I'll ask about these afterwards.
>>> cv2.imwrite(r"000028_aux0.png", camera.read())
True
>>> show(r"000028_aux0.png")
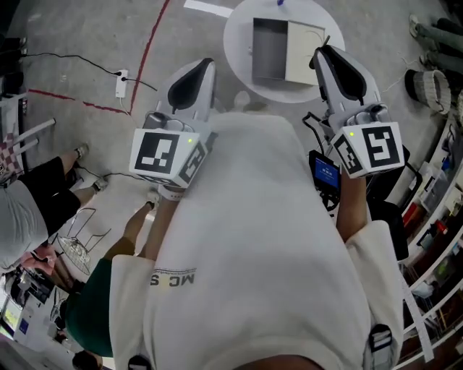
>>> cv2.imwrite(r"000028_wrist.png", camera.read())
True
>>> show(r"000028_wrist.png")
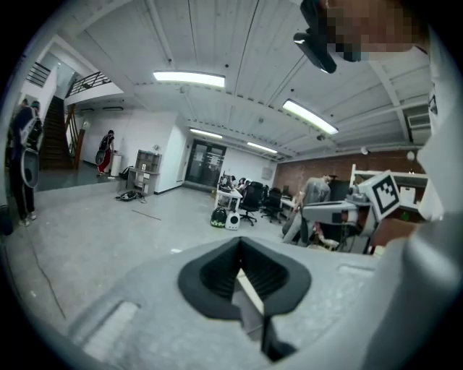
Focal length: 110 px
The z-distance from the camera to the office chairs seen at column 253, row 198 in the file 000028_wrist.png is 3.47 metres.
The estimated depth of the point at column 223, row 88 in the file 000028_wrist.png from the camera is 2.06 metres.
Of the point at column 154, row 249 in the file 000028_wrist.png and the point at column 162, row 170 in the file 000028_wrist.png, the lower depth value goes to the point at column 154, row 249 in the file 000028_wrist.png.
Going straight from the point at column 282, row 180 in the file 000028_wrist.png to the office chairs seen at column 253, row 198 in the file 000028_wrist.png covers 2.87 metres.
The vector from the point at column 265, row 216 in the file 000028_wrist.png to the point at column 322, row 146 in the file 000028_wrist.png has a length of 3.48 metres.
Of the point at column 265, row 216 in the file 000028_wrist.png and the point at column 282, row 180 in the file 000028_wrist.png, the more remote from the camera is the point at column 282, row 180 in the file 000028_wrist.png.
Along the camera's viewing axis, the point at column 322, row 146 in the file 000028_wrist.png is 3.35 metres out.
